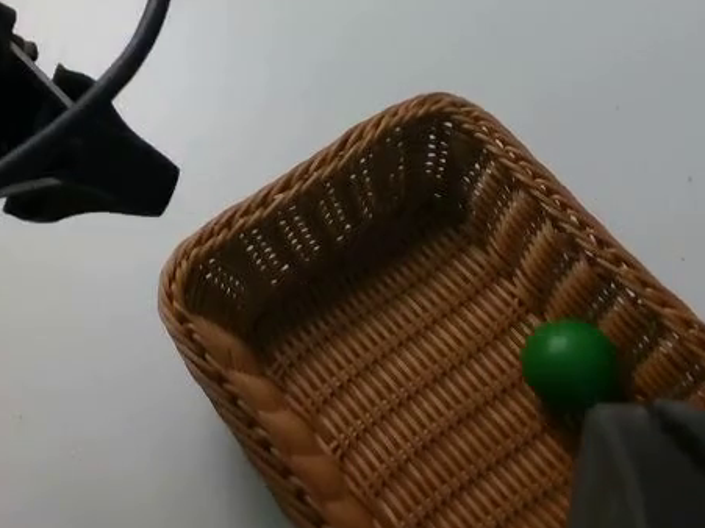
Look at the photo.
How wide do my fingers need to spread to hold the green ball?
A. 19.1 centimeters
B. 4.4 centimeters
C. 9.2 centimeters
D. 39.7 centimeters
B

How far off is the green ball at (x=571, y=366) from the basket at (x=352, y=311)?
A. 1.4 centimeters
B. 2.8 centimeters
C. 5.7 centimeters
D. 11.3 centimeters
D

